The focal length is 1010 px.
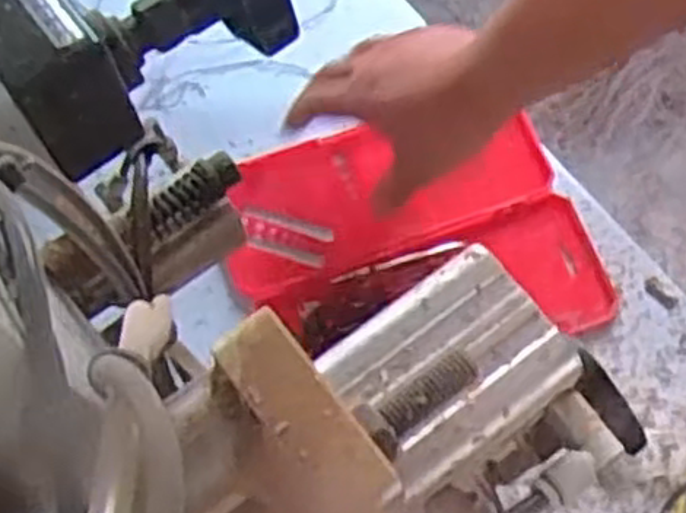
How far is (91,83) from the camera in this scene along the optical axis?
1.009 ft

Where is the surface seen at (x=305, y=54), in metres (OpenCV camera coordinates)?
(-0.028, -0.150, 0.746)

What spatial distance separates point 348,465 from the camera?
0.169 m

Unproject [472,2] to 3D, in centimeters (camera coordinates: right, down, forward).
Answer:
(18.1, -35.7, 140.6)

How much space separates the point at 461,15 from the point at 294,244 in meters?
0.802

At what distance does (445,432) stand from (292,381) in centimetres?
4.7

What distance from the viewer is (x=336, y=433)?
170 mm

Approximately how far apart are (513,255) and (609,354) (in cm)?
9.2

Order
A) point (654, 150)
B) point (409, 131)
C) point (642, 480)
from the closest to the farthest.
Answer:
point (409, 131), point (642, 480), point (654, 150)

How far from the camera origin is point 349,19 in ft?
2.508

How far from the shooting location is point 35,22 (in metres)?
0.302

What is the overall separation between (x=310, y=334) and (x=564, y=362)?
0.457 meters

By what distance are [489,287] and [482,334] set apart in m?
0.011

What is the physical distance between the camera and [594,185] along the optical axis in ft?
4.247

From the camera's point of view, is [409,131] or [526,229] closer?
[409,131]

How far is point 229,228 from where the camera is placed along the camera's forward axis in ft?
1.446

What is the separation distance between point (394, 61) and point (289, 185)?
15.2cm

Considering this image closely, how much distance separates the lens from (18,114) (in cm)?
30.0

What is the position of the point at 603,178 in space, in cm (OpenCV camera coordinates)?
(33.6, -10.1, 129.8)

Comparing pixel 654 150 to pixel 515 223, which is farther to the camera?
pixel 654 150

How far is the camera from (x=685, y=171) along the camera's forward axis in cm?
130.3

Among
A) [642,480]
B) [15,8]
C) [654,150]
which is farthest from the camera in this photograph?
[654,150]

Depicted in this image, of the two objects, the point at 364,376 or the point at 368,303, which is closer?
the point at 364,376
